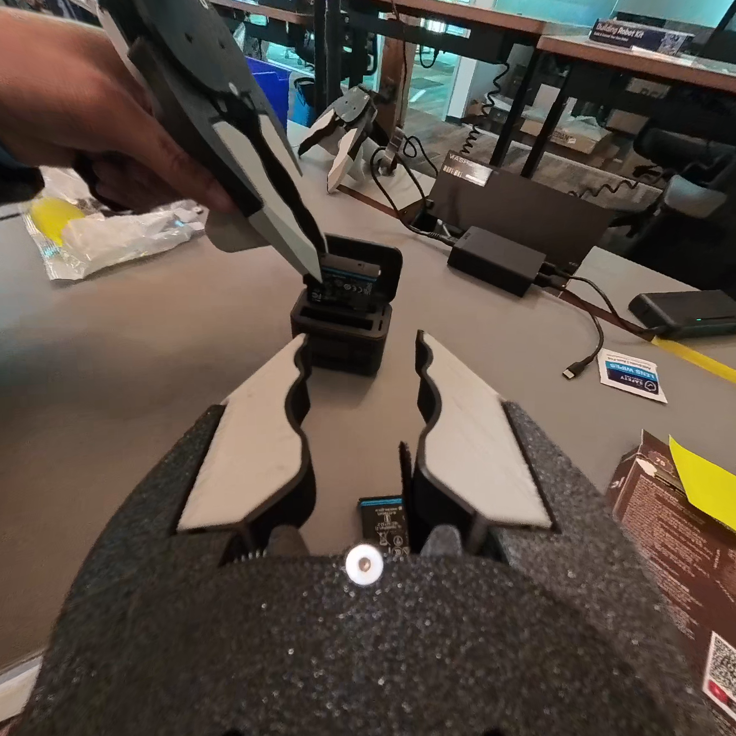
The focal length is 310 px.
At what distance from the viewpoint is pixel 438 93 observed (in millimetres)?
3960

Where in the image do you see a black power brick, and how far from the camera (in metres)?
[496,265], 0.357 metres

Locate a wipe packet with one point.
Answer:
[631,376]

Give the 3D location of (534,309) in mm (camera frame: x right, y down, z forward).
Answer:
(192, -67, 355)

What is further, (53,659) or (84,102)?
(84,102)

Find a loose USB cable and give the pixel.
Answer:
(583,363)

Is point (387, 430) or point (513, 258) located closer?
point (387, 430)

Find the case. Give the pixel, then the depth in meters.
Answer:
(338, 346), 0.242 meters

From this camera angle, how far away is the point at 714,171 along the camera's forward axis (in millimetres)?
1065

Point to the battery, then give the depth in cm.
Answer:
(350, 288), 23.0 cm

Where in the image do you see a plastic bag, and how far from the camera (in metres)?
[111,239], 0.310 metres

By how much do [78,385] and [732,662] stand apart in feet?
1.418

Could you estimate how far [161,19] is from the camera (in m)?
0.132

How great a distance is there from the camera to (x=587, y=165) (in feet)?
9.653

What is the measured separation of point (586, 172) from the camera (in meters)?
2.807

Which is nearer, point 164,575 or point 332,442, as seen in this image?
point 164,575

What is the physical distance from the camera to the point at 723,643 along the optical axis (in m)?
0.161

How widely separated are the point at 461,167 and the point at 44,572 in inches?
24.03

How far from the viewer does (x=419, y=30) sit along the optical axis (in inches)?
53.24

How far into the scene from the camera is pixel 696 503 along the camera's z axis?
0.197 metres

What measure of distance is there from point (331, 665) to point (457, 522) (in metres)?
0.036

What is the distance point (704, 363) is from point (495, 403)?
1.311 feet

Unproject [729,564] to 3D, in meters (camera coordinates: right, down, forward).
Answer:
(0.217, 0.118, 0.186)
